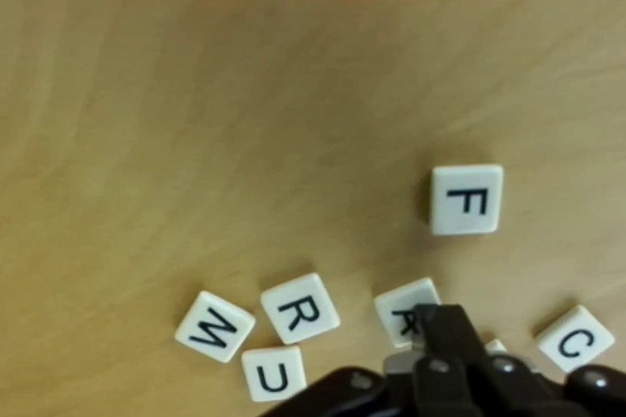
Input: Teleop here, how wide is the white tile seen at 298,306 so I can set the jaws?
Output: My estimate is 1.9 cm.
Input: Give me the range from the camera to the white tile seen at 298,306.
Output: Its depth is about 16.5 cm.
